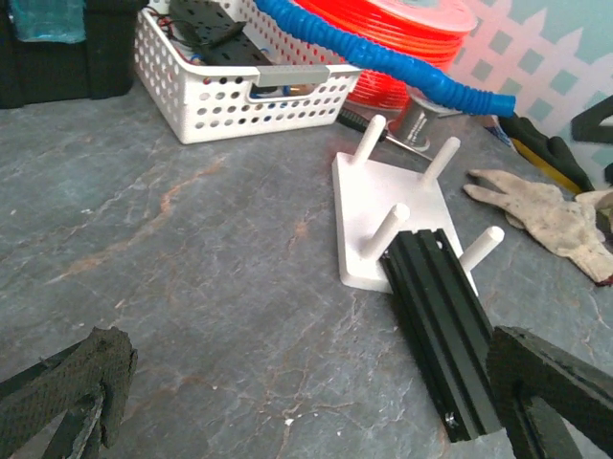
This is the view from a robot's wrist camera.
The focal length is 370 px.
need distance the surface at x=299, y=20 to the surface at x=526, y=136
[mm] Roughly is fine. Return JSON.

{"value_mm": 407}

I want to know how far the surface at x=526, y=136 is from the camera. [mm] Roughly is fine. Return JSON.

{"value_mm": 577}

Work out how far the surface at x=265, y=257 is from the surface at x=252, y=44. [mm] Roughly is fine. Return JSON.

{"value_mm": 321}

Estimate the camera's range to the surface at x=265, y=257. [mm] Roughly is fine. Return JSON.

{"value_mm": 298}

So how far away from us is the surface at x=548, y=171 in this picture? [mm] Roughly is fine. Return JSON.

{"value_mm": 563}

